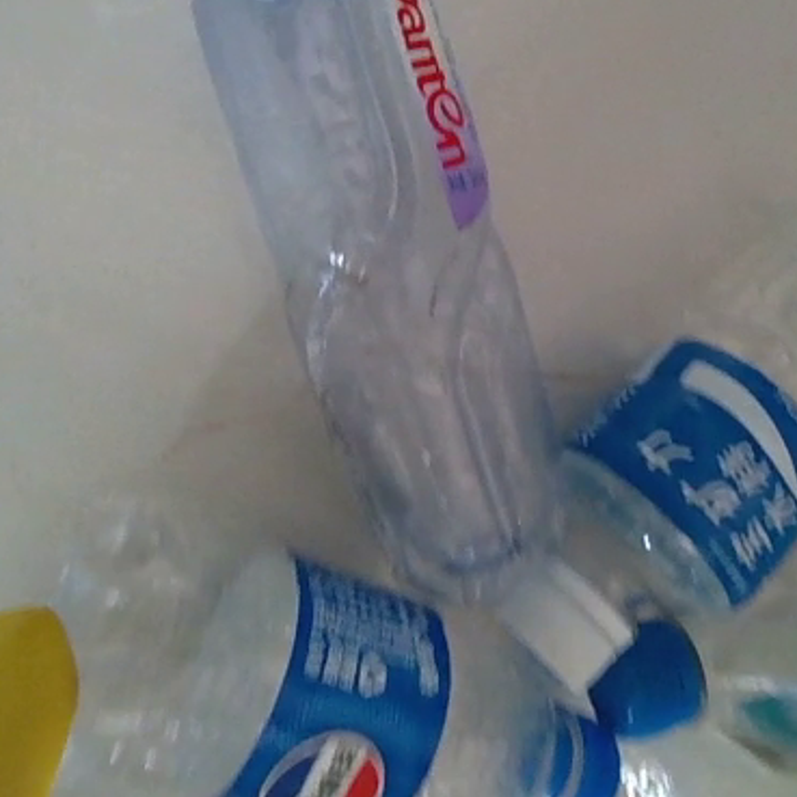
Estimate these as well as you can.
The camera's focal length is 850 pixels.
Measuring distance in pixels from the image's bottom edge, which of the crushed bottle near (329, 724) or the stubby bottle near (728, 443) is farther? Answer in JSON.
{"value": "the stubby bottle"}

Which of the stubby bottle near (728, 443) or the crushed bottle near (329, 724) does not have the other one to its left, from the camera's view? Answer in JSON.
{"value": "the crushed bottle"}

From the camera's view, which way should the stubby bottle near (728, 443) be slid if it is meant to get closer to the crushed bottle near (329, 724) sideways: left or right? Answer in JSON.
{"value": "left"}

